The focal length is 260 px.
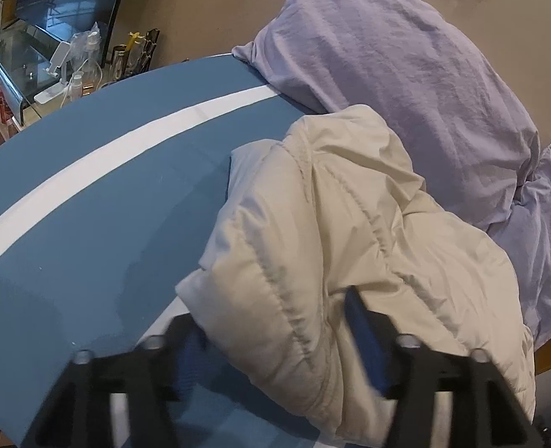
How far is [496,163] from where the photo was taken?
0.345 m

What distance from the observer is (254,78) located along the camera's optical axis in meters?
0.373

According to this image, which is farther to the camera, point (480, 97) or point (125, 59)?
point (125, 59)

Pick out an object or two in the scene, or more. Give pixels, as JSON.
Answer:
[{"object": "beige padded jacket", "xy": [324, 248]}]

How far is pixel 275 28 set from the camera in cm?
35.1

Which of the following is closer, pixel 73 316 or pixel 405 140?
pixel 73 316

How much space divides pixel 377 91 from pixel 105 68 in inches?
29.10

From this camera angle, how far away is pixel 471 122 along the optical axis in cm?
32.3

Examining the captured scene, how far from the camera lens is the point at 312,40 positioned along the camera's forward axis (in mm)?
332

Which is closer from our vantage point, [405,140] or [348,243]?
[348,243]

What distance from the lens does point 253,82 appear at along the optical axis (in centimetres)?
36.0

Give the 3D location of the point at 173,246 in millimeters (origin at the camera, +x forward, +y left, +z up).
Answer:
(163, 68, -14)

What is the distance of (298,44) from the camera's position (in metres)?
0.343

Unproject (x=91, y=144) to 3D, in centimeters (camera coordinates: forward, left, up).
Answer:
(16.7, 15.3, 6.6)

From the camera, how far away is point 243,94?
32.3 centimetres

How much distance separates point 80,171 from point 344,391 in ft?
0.731

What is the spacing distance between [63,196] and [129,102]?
0.130 metres

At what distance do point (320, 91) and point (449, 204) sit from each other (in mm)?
314
